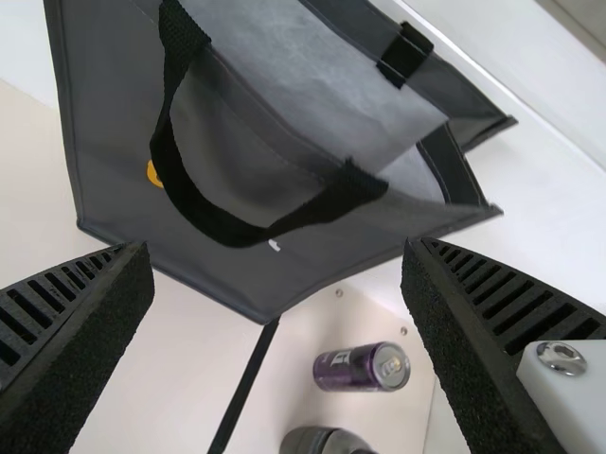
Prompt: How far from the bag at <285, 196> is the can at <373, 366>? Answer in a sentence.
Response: The direct distance between the can at <373, 366> and the bag at <285, 196> works out to 10.9 inches.

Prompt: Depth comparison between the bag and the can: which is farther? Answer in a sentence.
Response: Depth comparison of the bag and the can: the farther is the can.

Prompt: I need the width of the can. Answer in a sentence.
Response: Side to side, the width of the can is about 2.0 inches.

